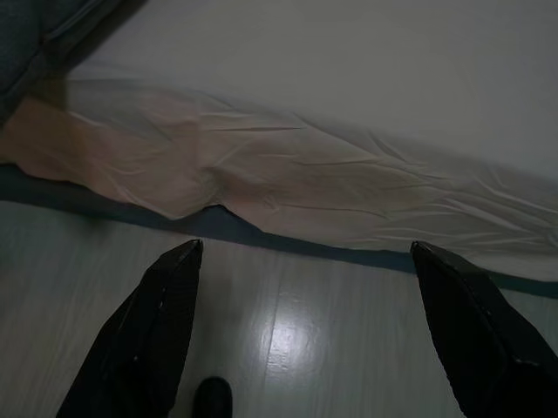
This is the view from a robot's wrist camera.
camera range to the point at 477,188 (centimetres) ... 33.2
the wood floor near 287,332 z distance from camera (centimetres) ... 63.1
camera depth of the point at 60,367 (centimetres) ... 57.9
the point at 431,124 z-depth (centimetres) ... 32.1
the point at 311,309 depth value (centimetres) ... 64.4
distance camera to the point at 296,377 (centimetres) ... 60.7
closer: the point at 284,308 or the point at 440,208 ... point at 440,208
